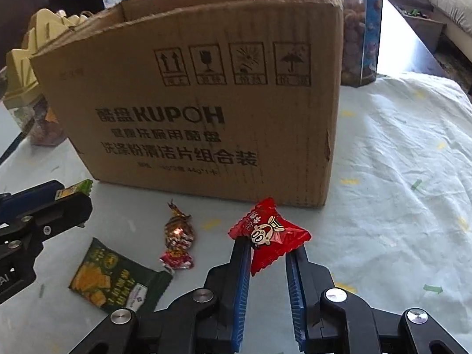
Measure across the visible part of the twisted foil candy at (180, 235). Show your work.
True size ≈ 2.3 cm
Endpoints: (163, 235), (195, 236)
Apparent size = √((195 − 163)² + (236 − 235)²) = 32 px
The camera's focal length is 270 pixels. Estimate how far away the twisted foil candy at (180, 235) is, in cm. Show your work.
Depth = focal length × true size ÷ apparent size = 270 × 2.3 ÷ 32 = 19.4 cm
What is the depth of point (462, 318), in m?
0.128
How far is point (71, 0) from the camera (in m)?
1.203
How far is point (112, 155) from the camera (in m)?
0.203
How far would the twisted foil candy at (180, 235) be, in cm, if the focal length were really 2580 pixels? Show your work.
Depth = focal length × true size ÷ apparent size = 2580 × 2.3 ÷ 32 = 185.4 cm
